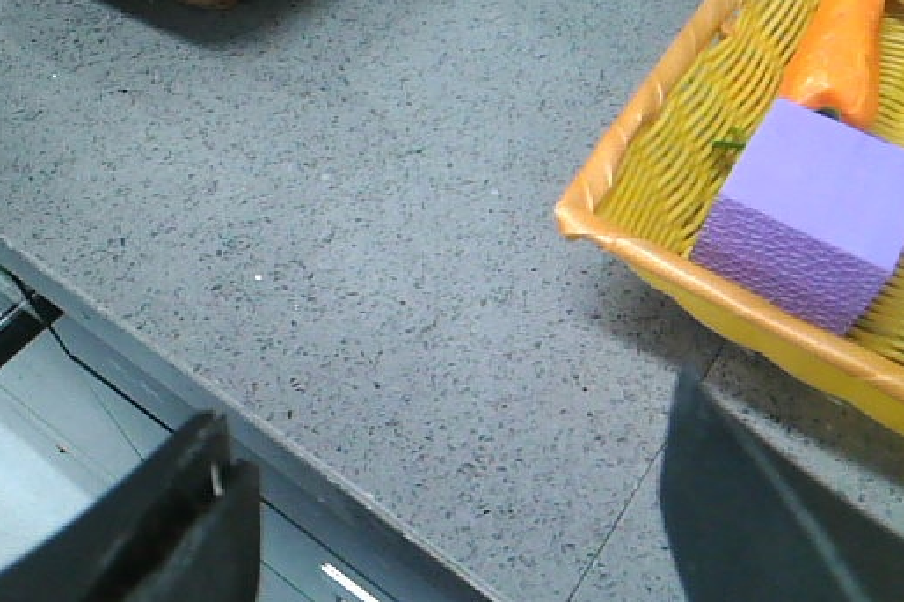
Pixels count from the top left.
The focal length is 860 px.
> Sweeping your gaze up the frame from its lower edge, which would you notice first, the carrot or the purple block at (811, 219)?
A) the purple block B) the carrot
A)
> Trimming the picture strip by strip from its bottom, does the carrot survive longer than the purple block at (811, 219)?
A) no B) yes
B)
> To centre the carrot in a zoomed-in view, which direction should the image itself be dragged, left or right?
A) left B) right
A)
